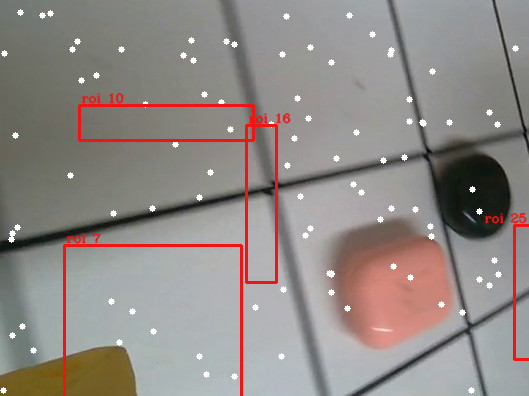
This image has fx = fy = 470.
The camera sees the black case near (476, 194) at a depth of 9.9 inches.
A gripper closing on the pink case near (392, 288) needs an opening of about 2.2 inches.
